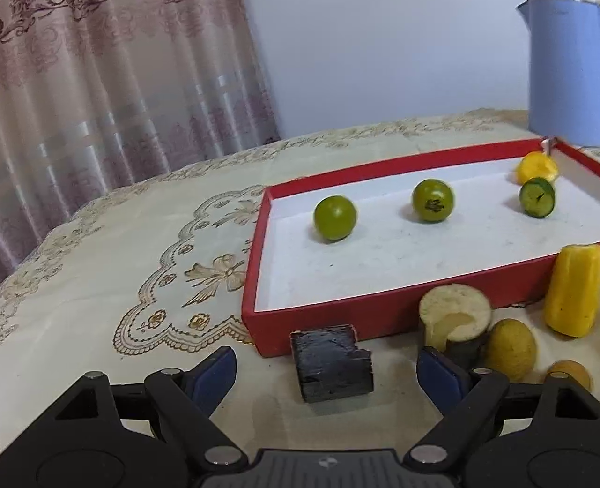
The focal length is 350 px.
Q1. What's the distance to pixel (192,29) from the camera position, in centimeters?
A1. 100.6 centimeters

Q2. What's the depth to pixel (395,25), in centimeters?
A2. 101.1 centimeters

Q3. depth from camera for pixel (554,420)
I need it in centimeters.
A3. 5.4 centimeters

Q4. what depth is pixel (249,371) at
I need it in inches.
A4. 7.3 inches

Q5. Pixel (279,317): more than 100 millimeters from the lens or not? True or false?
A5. True

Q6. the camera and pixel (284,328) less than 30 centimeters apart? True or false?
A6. True

